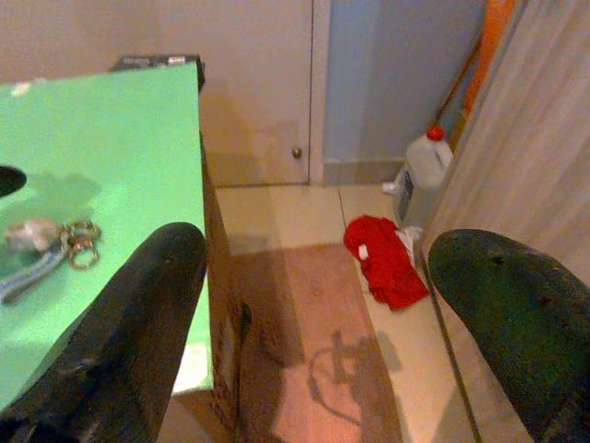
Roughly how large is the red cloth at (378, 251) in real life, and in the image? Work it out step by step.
Actual span ≈ 25.7 cm
Opposite edges: (360, 217), (408, 304)
Span in pixels = √((408 - 360)² + (304 - 217)²) = 99 px
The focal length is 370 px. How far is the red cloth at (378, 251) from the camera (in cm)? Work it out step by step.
Depth = focal length × actual span / span in pixels = 370 × 25.7 / 99 = 96.1 cm
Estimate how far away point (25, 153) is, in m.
0.416
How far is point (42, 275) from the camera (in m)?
0.300
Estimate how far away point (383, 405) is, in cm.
76.7
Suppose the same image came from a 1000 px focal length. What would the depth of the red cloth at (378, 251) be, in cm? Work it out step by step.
Depth = focal length × actual span / span in pixels = 1000 × 25.7 / 99 = 259.6 cm
